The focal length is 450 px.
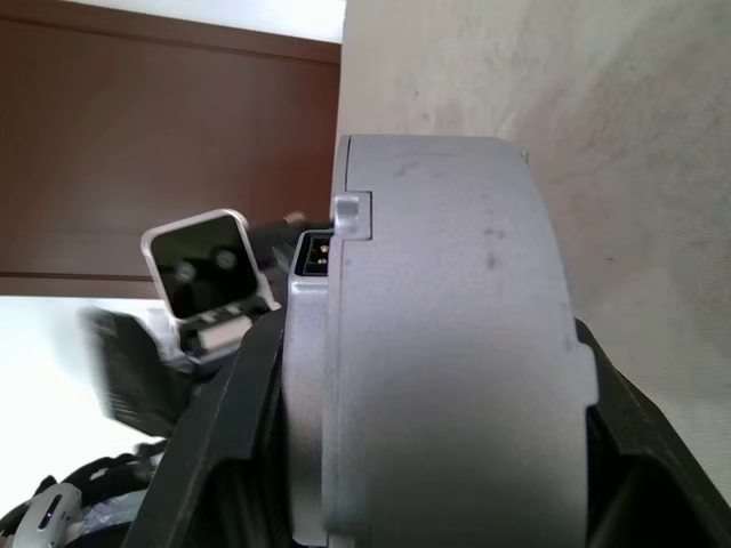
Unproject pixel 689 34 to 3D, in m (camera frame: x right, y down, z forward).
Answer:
(0.089, -0.065, 0.121)

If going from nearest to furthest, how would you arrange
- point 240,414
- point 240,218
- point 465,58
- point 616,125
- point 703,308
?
1. point 240,414
2. point 703,308
3. point 616,125
4. point 240,218
5. point 465,58

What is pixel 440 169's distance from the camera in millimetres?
76

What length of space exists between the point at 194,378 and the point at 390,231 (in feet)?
0.471

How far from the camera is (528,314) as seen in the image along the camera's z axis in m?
0.061

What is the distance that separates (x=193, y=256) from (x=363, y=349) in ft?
0.518

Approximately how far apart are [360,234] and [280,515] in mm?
43

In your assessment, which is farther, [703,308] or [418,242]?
[703,308]

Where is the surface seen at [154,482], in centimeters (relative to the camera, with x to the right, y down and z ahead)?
(-2.6, 2.7, 5.8)

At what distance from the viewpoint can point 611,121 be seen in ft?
0.488

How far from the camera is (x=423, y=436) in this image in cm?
5.7

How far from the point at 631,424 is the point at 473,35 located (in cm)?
24.4

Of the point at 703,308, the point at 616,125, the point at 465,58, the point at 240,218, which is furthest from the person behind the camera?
the point at 465,58

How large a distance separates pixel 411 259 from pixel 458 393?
1.9 cm

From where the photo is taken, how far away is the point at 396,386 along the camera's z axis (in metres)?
0.058

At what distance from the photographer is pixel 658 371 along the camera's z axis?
0.418ft

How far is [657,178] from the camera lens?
130 mm

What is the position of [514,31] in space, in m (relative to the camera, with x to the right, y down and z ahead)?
(0.072, -0.114, 0.210)

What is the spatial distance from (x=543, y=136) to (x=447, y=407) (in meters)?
0.162

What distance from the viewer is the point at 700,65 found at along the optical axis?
0.118 meters

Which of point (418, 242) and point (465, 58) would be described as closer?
point (418, 242)

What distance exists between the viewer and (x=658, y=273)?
0.422 ft

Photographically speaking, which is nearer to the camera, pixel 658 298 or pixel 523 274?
pixel 523 274
